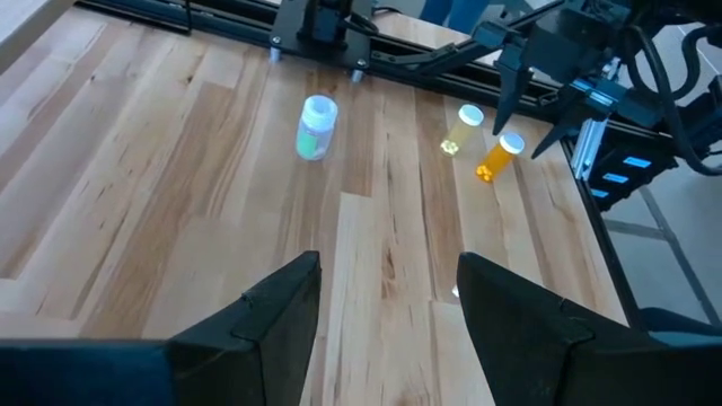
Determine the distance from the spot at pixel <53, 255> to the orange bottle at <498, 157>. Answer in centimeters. About 41.5 centimeters.
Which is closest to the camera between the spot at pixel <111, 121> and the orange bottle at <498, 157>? Going with the spot at pixel <111, 121>.
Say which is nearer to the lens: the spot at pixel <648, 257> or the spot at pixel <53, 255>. That's the spot at pixel <53, 255>.
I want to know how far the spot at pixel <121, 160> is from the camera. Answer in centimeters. I'd estimate 31.7 centimeters.
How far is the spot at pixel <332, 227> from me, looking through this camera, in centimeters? I'd estimate 33.9 centimeters.
